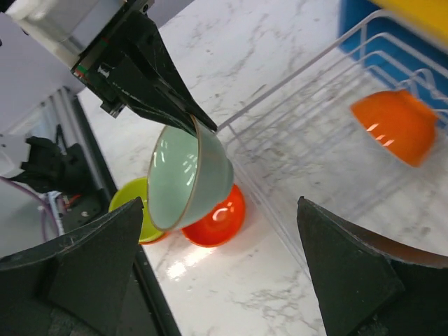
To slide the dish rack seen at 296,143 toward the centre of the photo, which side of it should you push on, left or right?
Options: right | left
right

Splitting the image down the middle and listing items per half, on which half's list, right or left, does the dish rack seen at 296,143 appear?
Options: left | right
right

